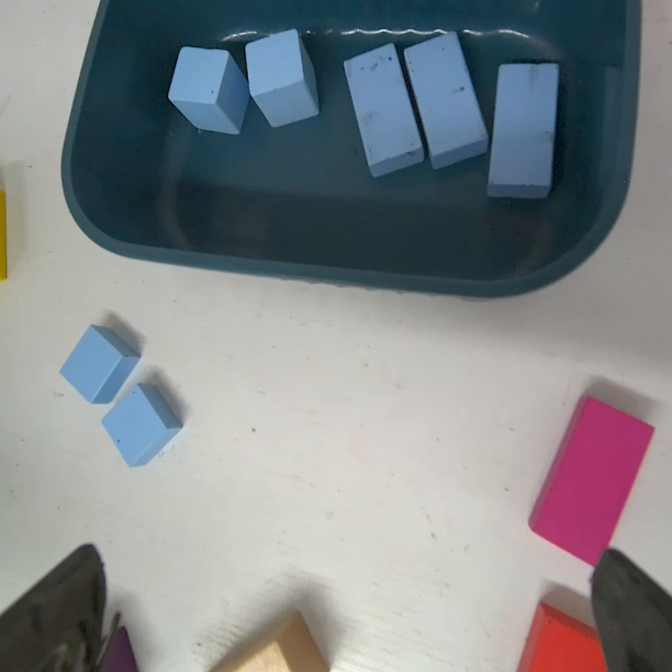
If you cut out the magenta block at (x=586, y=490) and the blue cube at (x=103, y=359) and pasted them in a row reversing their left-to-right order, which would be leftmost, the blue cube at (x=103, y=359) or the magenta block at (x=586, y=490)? the magenta block
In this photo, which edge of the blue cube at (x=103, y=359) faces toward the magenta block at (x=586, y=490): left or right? right
